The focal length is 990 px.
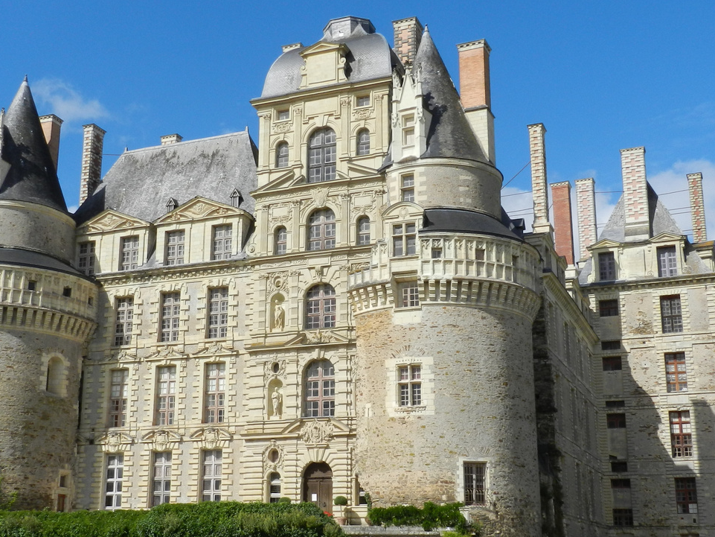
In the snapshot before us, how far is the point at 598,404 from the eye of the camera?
45189 mm

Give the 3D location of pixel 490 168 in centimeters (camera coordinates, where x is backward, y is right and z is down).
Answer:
(-3373, 448, -336)

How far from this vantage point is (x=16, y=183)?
37304 mm

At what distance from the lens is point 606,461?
44368 mm

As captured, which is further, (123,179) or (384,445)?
(123,179)

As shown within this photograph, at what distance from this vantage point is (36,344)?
34.9 meters

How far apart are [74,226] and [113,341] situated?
17.5 ft

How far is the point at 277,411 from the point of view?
3350 centimetres

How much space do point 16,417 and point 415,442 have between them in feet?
46.8

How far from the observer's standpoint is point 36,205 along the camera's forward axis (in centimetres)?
3712

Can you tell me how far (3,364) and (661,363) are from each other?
27982 mm

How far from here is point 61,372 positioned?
35.8 metres

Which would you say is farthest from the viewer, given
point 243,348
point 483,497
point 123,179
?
point 123,179

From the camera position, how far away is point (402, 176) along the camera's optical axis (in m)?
33.3

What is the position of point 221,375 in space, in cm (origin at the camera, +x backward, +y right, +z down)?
(-3529, -489, 384)

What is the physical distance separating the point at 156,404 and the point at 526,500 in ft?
45.5

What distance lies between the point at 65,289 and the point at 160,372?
465cm

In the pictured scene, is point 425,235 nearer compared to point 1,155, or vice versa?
point 425,235

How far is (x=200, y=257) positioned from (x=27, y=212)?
6.73 m

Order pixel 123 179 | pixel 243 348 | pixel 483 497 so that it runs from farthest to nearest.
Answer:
pixel 123 179 > pixel 243 348 > pixel 483 497

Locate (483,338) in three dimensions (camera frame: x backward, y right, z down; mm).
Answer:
(-30479, 3869, 2146)

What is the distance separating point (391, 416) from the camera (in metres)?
29.7

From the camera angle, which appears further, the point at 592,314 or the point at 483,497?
the point at 592,314
